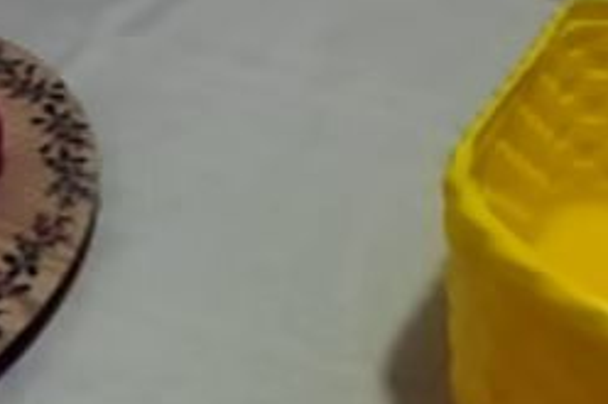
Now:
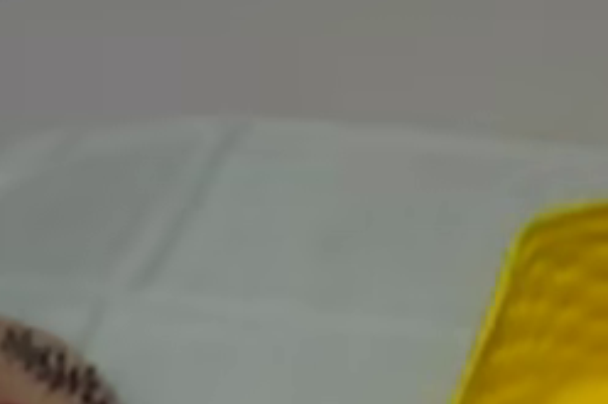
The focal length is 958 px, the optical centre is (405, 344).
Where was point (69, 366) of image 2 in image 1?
[38, 77]
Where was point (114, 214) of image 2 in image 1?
out of view
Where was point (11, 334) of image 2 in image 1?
out of view
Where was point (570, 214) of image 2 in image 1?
out of view
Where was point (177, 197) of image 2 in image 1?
out of view
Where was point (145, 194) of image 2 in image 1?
out of view
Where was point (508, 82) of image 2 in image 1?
out of view
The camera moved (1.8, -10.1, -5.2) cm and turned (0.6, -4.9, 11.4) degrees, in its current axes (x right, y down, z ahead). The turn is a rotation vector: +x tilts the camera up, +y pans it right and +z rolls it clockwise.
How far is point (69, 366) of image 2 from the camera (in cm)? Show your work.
Match in image 1: (38, 77)
Lens distortion: too large to triangulate
Estimated depth ~ 48.8 cm
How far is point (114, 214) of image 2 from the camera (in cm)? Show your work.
Match in image 1: out of view, so can't triangulate
Estimated depth ~ 59.5 cm
